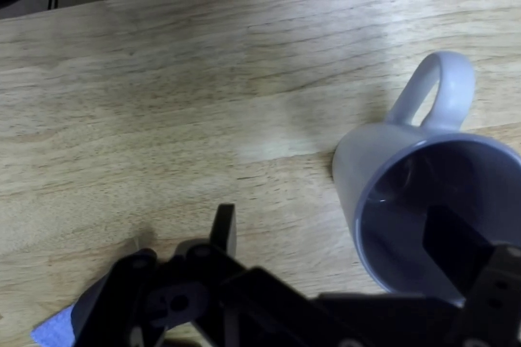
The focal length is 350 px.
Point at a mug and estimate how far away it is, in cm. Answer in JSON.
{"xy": [409, 167], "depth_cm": 27.4}
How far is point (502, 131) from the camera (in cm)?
27.3
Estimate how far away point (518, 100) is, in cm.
26.7
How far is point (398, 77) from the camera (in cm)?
26.7
